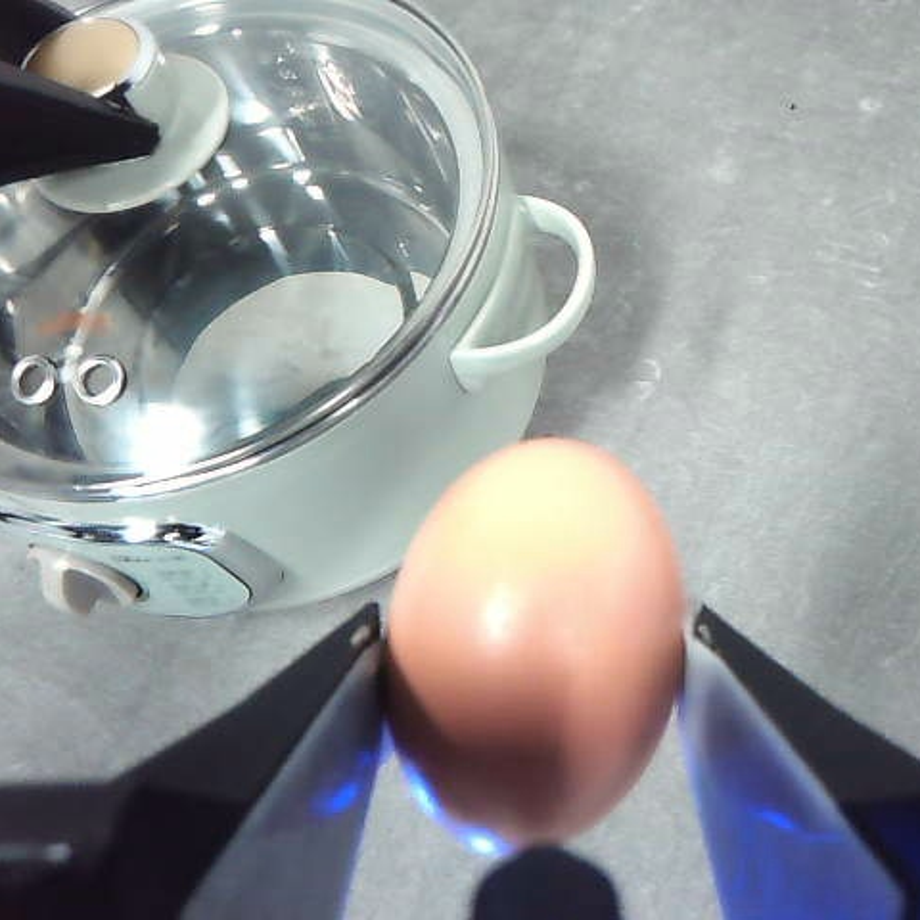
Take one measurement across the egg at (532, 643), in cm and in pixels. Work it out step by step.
True size ≈ 3.9 cm
Edge pixels: (388, 643), (681, 643)
Apparent size = 681 − 388 = 293 px
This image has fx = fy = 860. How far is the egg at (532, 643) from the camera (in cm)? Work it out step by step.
Distance = focal length × true size / apparent size = 860 × 3.9 / 293 = 11.4 cm
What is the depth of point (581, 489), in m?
0.117
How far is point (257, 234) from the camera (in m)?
0.431
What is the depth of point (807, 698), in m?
0.100
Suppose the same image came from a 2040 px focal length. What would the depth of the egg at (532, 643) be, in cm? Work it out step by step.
Distance = focal length × true size / apparent size = 2040 × 3.9 / 293 = 27.2 cm
